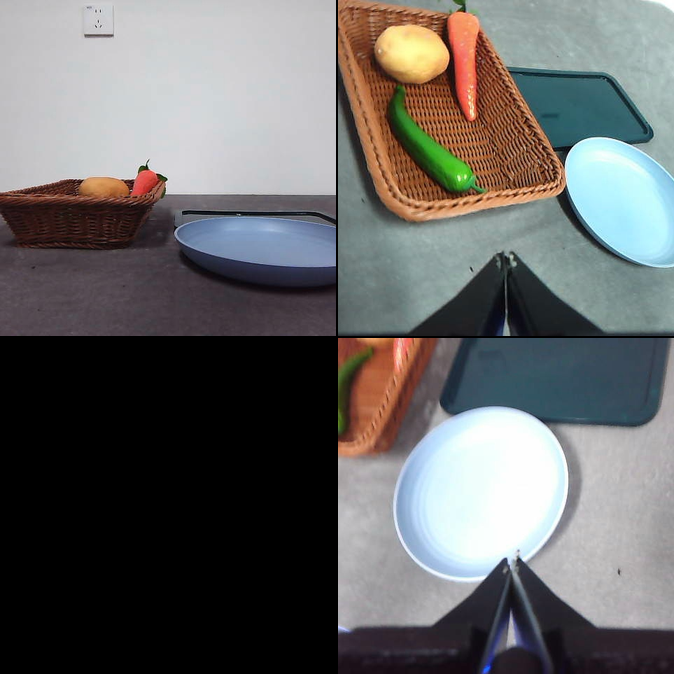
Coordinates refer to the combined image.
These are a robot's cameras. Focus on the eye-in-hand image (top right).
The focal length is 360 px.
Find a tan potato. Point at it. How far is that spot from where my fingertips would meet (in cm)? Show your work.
Where the fingertips would meet: at (508, 277), depth ≈ 12.3 cm
Tan potato: at (411, 53), depth ≈ 39.9 cm
Ahead = object depth - fingertip depth = 39.9 - 12.3 = 27.6 cm
Right of the fingertips ≈ -10.5 cm
Down from the fingertips ≈ -18.1 cm
Distance = sqrt(ahead^2 + right^2 + down^2) = sqrt(27.6^2 + (-10.5)^2 + (-18.1)^2) = 34.6 cm
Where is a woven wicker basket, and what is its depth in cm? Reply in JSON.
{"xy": [381, 167], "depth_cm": 30.4}
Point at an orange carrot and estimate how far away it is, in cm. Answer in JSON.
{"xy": [464, 58], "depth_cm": 44.5}
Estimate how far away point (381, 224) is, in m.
0.343
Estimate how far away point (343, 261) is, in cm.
31.0
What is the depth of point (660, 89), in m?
0.741
